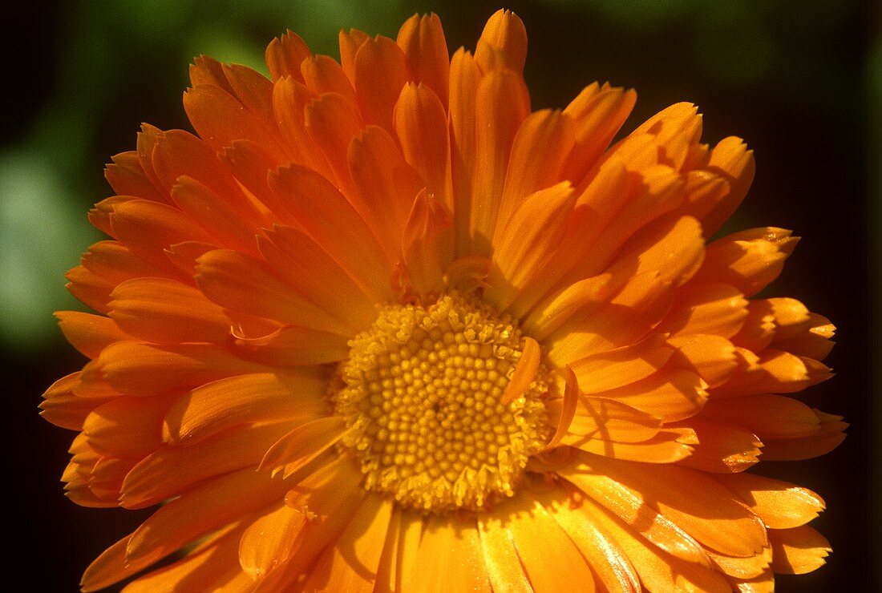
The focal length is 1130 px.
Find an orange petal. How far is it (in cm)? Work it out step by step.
Position in the image: (671, 501)
Edge pixels: (562, 469), (765, 536)
Apparent span = √((765 − 562)² + (536 − 469)²) = 214 px
True span ≈ 1.8 cm
Distance from the camera = focal length × true span ÷ apparent span = 1130 × 1.8 ÷ 214 = 9.5 cm
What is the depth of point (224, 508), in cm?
9.5
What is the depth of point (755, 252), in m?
0.088
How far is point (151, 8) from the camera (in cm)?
10.7
